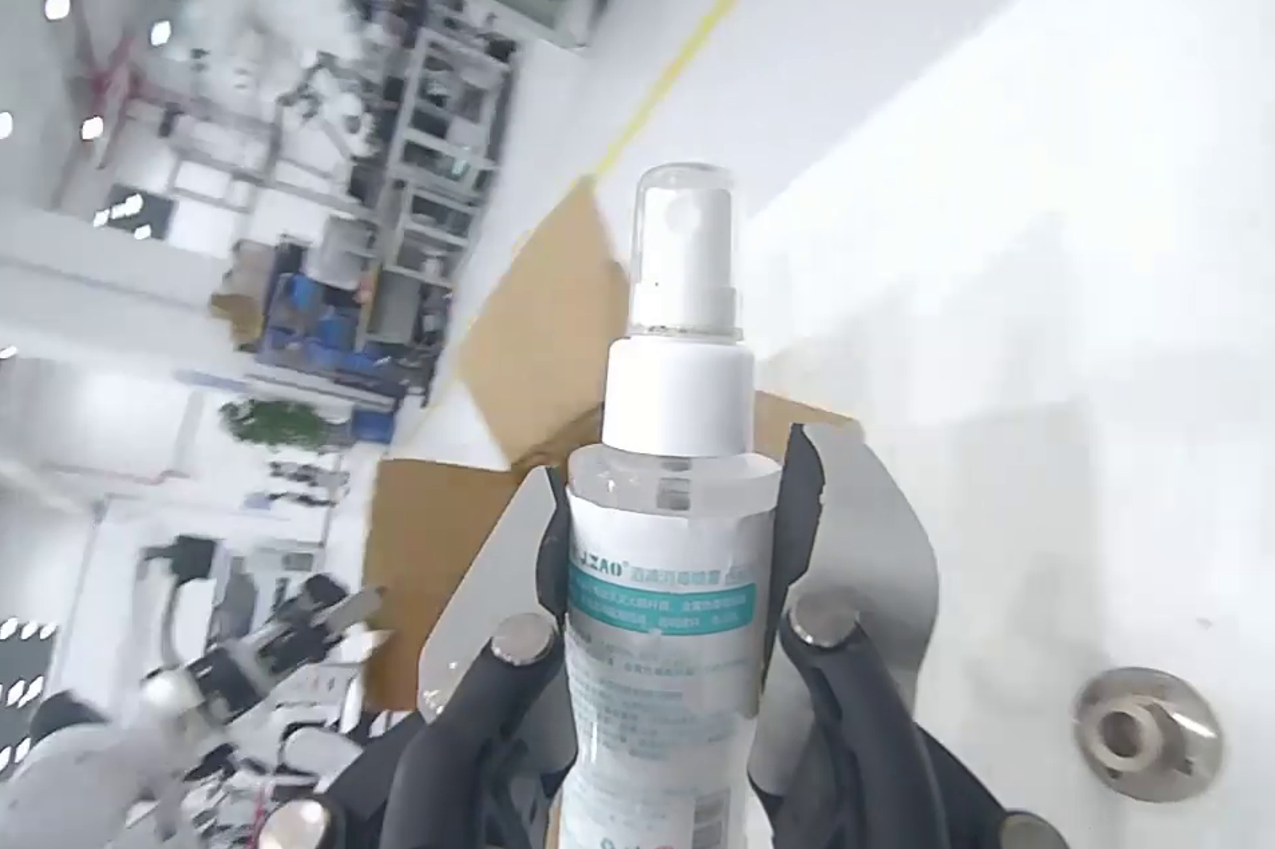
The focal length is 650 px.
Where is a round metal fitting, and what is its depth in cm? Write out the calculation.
Location: (1147, 730)
Edge pixels: (1141, 799), (1155, 670)
Size in pixels = √((1155 - 1141)² + (799 - 670)²) = 130 px
Real size ≈ 5.4 cm
Depth = focal length × real size / size in pixels = 650 × 5.4 / 130 = 27.0 cm
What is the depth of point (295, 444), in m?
6.318
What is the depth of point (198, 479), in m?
6.778
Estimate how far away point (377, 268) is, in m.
5.030
